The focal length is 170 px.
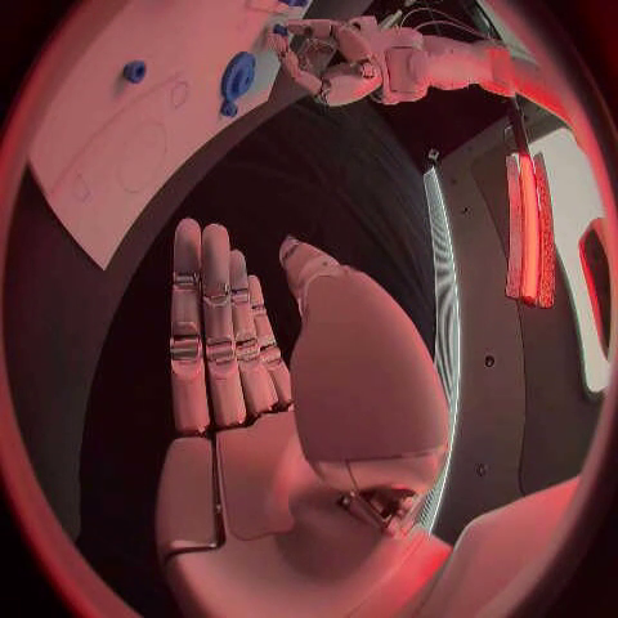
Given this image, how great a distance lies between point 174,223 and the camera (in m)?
0.222

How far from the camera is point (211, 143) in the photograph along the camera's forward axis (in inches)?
8.14

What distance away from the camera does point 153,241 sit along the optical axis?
19.8 cm

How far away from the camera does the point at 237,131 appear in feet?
0.849

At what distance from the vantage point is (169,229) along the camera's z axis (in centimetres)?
21.5

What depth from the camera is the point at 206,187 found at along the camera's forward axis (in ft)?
0.852

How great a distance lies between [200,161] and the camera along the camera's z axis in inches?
8.29

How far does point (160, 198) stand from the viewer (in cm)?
16.7
